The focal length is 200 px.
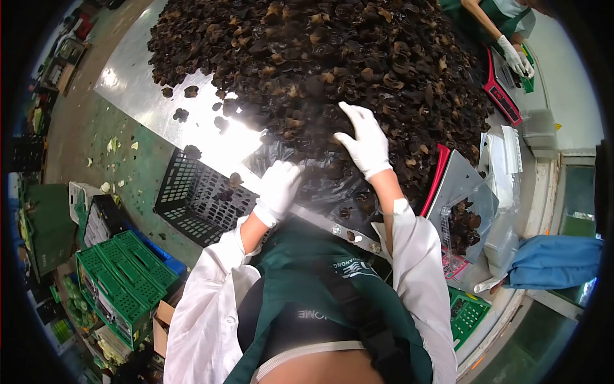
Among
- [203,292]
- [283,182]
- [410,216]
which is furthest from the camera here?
[283,182]

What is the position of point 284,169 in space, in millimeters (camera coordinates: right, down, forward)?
(-49, -39, 381)

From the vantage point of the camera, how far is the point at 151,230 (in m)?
1.253

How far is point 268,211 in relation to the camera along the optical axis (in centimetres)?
37.9

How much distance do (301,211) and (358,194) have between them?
14.5cm

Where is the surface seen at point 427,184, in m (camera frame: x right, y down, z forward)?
(0.308, -0.013, 0.447)

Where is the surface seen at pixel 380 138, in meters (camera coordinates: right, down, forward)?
(0.125, -0.089, 0.321)

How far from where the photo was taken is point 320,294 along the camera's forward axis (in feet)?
0.679

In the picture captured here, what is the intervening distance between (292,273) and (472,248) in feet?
1.597

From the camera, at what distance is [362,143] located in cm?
32.1

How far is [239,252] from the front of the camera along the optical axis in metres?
0.348

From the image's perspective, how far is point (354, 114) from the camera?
32.7cm

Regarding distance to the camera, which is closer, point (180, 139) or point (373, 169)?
point (373, 169)

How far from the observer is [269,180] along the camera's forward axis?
38.7cm

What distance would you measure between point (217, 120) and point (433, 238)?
0.548 meters

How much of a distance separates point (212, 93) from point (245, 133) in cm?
16.1

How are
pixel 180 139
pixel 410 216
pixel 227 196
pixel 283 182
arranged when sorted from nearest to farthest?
pixel 410 216 < pixel 283 182 < pixel 180 139 < pixel 227 196

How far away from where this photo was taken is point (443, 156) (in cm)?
40.6

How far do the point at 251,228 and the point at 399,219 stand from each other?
0.273 m

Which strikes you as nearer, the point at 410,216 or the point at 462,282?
the point at 410,216

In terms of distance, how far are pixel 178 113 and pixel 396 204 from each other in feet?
1.827

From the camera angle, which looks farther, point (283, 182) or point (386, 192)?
point (283, 182)

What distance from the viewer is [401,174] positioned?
1.464 ft
